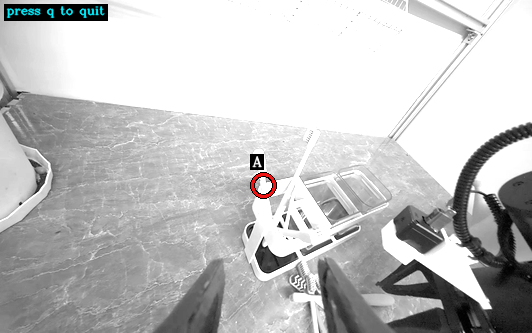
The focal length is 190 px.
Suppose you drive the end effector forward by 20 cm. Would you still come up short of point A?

Nope

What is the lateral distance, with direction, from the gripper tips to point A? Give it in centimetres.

0.5 cm left

